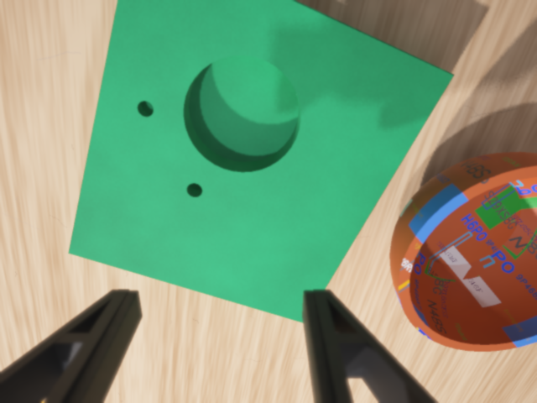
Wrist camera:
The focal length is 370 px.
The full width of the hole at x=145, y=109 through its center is 0.6 centimeters.
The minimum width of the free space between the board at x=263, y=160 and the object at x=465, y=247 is 1.1 centimeters.
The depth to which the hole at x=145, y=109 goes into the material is 0.6 centimeters.
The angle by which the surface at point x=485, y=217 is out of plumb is 90°.
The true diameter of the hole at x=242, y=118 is 4.8 centimeters.
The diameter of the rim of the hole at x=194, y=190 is 0.7 centimeters.
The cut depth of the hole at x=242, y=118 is 1.3 centimeters.
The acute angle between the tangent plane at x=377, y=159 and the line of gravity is 90°.
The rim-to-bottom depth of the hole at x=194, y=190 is 0.8 centimeters.
